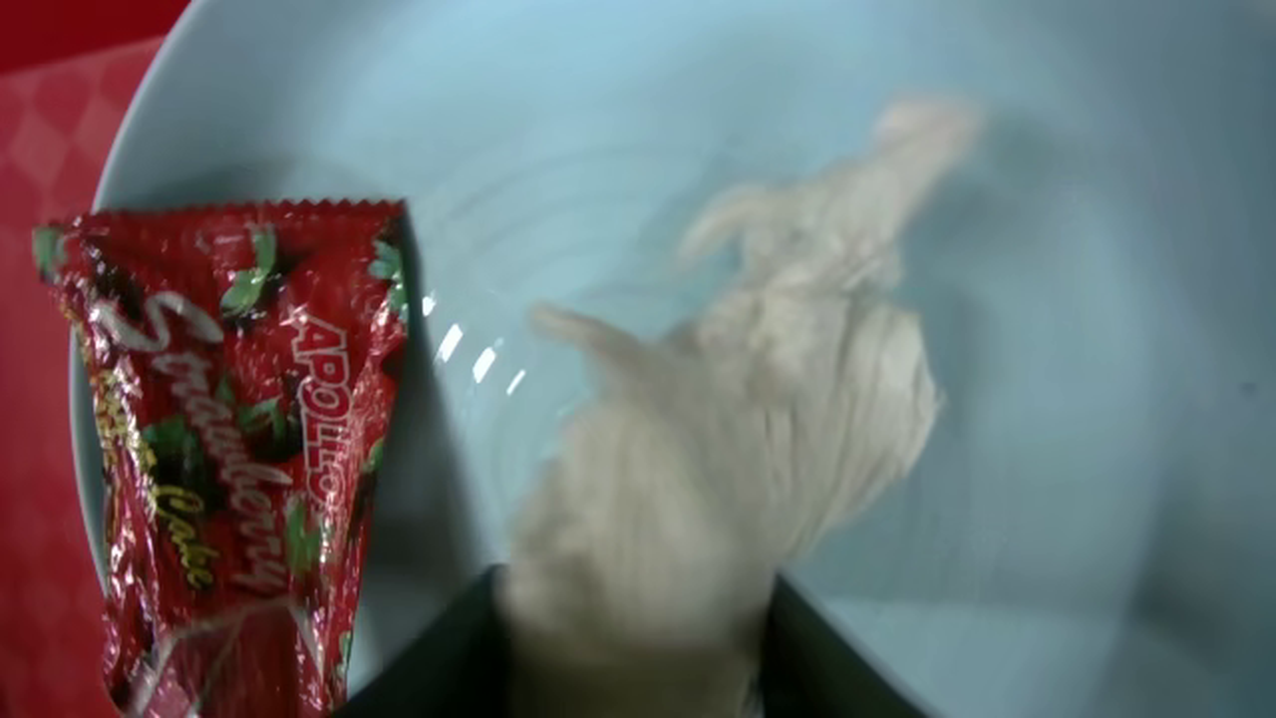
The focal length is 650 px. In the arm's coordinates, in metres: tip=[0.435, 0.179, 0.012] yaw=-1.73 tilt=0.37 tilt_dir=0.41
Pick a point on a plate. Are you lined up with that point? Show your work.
Plate: pixel (1047, 579)
Spot straight below the gripper: (630, 595)
Offset right in the picture ≈ 0.062 m
Offset up in the picture ≈ 0.001 m
Picture right, in the arm's axes = (cos(yaw), sin(yaw)) = (cos(-1.73), sin(-1.73)) = (-0.159, -0.987)
Picture up, in the arm's axes = (-sin(yaw), cos(yaw)) = (0.987, -0.159)
Move = offset right × picture right + offset up × picture up = 0.062 × (-0.159, -0.987) + 0.001 × (0.987, -0.159) = (-0.009, -0.061) m
Goal = tip + move = (0.435, 0.179) + (-0.009, -0.061) = (0.426, 0.118) m
Distance to move = √((-0.009)² + (-0.061)²) = 0.062 m
Lined up (within 0.02 m)? 0.062 ≥ 0.02, so no
